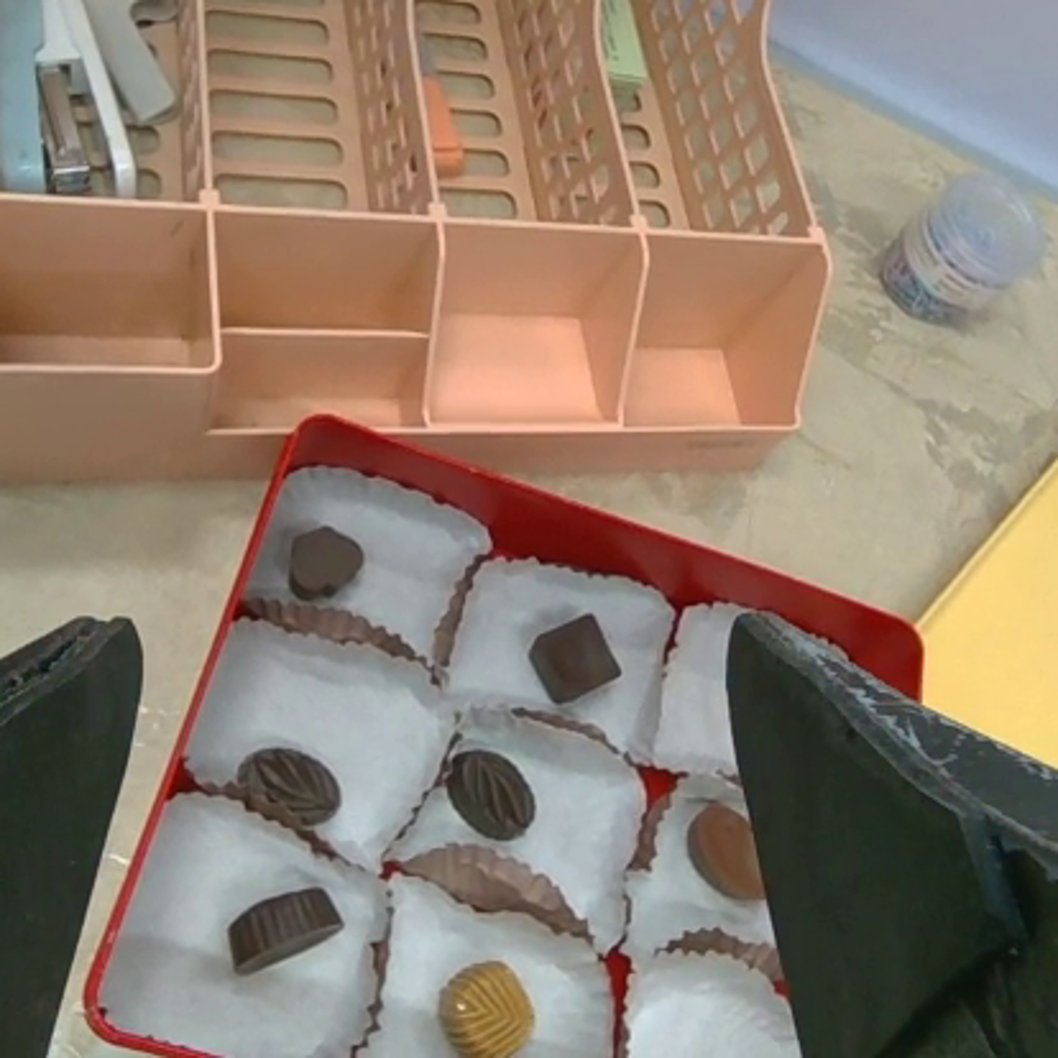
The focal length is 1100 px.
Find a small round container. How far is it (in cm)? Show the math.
Pixel: (969, 246)
Edge pixels: (907, 310), (1020, 196)
Size in the image = sqrt((1020 - 907)^2 + (310 - 196)^2) = 161 px
True size: about 7.6 cm
Distance = focal length * true size / size in the image = 1100 * 7.6 / 161 = 51.9 cm
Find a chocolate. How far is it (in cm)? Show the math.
Pixel: (292, 918)
Edge pixels: (230, 952), (331, 901)
Size in the image = sqrt((331 - 230)^2 + (952 - 901)^2) = 113 px
True size: about 3.4 cm
Distance = focal length * true size / size in the image = 1100 * 3.4 / 113 = 33.1 cm
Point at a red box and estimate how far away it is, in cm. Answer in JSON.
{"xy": [555, 532], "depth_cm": 41.1}
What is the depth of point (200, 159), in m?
0.387
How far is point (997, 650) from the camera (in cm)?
49.0
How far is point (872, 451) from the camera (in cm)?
52.0
